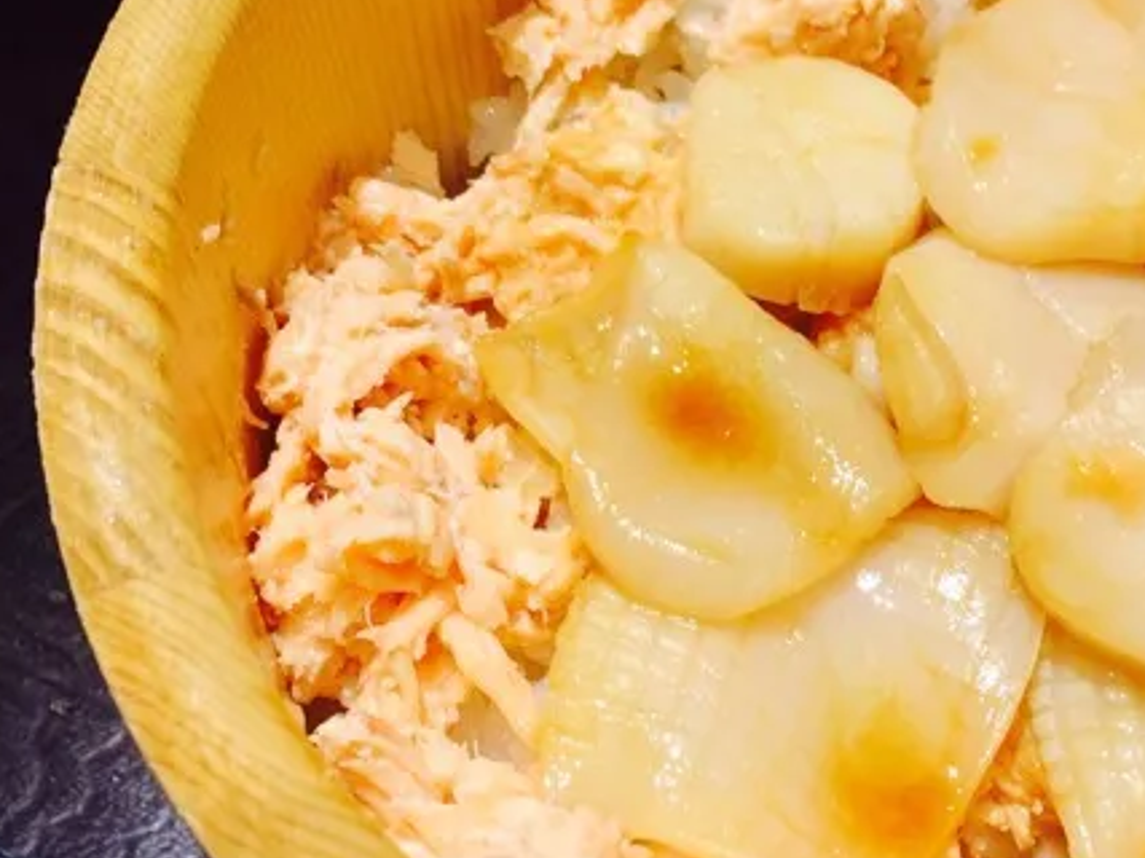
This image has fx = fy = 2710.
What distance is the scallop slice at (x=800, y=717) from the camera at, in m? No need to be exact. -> 0.25 m.
